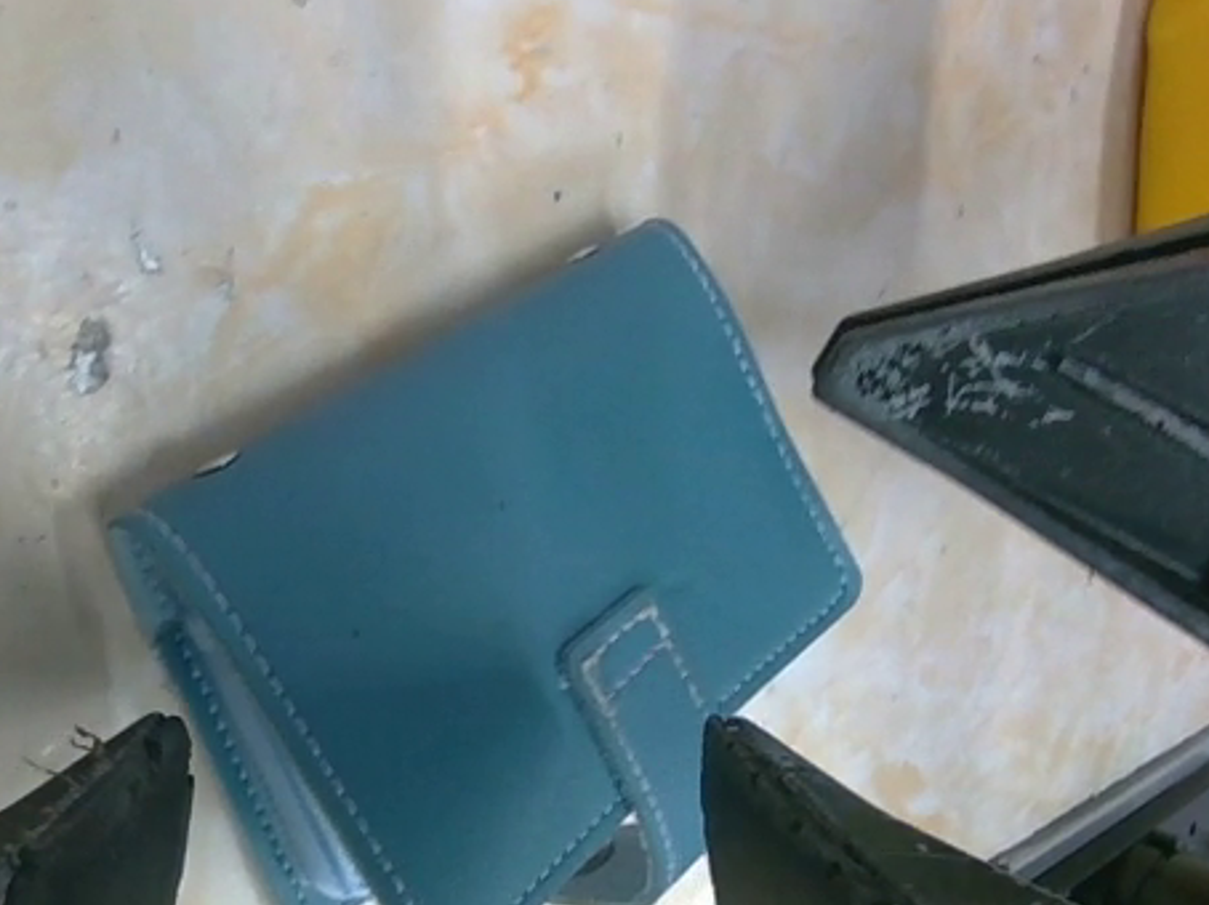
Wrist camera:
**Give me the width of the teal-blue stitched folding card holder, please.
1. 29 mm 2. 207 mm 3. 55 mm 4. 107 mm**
4

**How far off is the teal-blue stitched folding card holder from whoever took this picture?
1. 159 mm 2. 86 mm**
1

